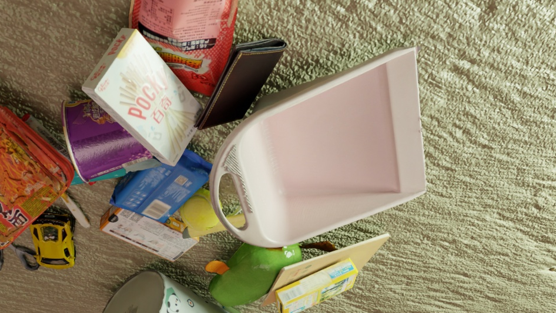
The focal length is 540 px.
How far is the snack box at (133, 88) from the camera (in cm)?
63.3
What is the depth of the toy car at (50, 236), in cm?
90.8
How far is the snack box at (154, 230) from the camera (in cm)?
89.8
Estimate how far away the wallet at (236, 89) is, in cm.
66.4
